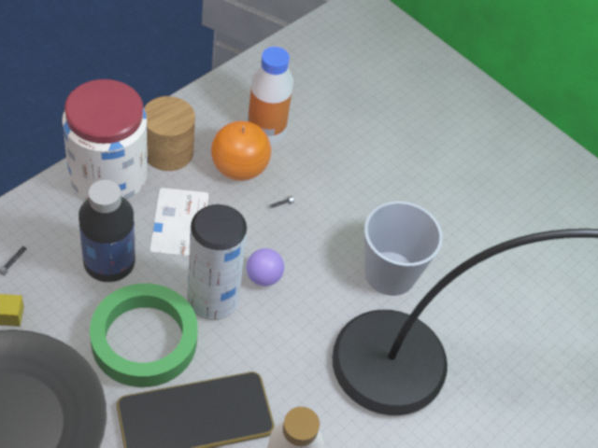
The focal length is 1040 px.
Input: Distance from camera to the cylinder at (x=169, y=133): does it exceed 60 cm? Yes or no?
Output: yes
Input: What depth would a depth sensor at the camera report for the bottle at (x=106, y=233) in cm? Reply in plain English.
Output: The depth is 101 cm.
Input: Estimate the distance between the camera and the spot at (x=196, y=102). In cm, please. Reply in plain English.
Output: The depth is 124 cm.
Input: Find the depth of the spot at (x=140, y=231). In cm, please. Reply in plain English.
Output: The camera is 112 cm from the spot at (x=140, y=231).
